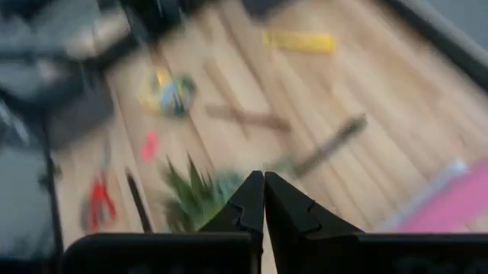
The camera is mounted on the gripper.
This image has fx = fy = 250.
[request] Should a helper move the pink block at [456, 206] left or right, as seen here, to put it in line with the gripper?
[reply] Left
[request] Is the yellow eraser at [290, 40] situated to the left of the gripper? Yes or no?
[reply] No
[request] Suppose the pink block at [456, 206] doesn't move. Would the yellow eraser have to travel farther from the camera or closer to the camera to reach it?
[reply] Closer
